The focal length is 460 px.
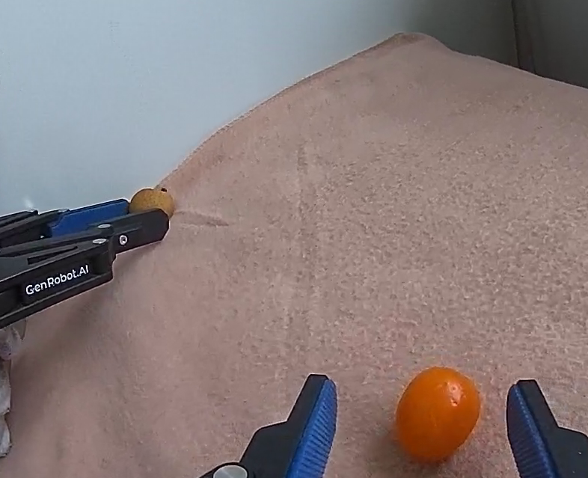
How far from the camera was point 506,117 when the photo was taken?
8.83 inches

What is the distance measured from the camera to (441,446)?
11.7 centimetres

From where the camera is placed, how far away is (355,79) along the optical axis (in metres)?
0.314

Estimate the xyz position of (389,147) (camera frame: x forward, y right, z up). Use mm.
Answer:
(243, 50, 50)

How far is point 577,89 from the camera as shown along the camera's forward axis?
0.221 meters

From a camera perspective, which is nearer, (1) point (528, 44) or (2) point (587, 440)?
(2) point (587, 440)

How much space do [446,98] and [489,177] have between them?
83 mm

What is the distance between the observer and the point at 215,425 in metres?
0.166

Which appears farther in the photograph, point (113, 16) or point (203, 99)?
point (203, 99)

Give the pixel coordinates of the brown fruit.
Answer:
(153, 202)

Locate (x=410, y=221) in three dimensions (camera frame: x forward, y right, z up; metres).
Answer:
(0.199, 0.051, 0.008)

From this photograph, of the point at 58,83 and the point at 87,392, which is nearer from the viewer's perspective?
the point at 87,392

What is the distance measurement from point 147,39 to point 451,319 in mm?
245

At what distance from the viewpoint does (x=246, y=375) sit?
0.577 ft

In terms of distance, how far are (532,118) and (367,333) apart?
0.148 meters

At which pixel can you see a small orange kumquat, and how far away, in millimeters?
[438,412], 118 millimeters

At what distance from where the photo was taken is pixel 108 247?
0.200 metres

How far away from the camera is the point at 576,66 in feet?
1.155
